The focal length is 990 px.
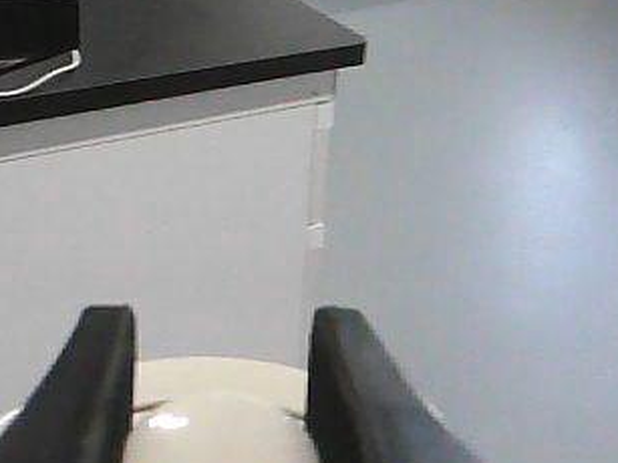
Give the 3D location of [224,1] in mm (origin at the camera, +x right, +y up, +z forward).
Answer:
(-92, 251, 1064)

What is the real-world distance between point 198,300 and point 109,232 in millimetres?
148

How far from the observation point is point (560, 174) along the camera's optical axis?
2425 millimetres

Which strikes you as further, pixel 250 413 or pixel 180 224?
pixel 180 224

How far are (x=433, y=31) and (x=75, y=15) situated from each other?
10.081 ft

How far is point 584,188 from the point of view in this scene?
2.368m

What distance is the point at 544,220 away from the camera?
87.67 inches

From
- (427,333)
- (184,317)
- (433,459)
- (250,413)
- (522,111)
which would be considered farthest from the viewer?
(522,111)

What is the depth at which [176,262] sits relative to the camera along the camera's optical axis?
3.286 ft

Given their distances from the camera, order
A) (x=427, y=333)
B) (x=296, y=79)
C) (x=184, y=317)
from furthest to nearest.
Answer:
(x=427, y=333) → (x=184, y=317) → (x=296, y=79)

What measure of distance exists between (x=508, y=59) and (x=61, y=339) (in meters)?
2.377

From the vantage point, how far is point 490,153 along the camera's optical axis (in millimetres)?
2510

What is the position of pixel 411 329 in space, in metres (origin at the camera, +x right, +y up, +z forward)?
(0.181, -0.175, 1.847)

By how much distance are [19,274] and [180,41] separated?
27.1 centimetres

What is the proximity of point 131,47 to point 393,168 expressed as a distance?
5.044 feet

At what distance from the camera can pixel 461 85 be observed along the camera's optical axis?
2.905 meters

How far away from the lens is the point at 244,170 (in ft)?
3.248

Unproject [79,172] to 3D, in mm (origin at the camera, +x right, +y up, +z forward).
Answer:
(-208, 53, 885)

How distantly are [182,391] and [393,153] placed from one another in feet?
7.779

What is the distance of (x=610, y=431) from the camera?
180.1 centimetres

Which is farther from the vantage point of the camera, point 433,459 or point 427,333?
point 427,333

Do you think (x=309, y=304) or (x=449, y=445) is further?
(x=309, y=304)

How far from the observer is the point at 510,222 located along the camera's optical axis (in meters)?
2.212
